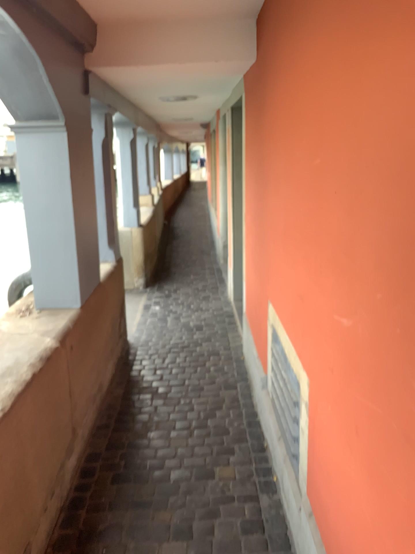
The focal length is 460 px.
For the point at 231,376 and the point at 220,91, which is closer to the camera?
the point at 231,376

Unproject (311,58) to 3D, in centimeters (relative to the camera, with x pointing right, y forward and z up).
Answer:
(32, 144, 66)

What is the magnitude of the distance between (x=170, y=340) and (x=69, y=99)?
2.27m

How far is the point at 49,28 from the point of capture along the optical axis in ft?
6.41

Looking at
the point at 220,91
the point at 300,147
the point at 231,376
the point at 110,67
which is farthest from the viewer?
the point at 220,91

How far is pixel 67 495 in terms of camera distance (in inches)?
83.4

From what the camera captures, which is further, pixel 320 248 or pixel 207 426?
pixel 207 426

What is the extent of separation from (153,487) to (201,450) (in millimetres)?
350

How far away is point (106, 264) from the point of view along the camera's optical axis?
3.42m

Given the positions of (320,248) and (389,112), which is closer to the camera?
(389,112)

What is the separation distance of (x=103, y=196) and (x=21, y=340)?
5.13ft

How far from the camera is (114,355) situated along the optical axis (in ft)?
11.0

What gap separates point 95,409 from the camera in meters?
2.72

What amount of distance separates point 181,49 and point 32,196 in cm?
117

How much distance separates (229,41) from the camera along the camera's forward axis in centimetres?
262

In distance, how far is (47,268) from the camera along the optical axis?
2502mm

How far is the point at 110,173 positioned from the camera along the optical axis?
3438mm

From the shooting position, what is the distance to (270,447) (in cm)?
233

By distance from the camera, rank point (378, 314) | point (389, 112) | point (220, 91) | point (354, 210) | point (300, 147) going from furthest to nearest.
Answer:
point (220, 91)
point (300, 147)
point (354, 210)
point (378, 314)
point (389, 112)

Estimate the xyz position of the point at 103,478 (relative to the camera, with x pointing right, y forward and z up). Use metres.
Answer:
(-0.50, 2.25, -1.00)

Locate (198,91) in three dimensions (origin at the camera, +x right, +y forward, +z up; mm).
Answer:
(-64, 3846, 1491)

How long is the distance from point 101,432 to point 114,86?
2.27 metres

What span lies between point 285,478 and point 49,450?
1.04 meters
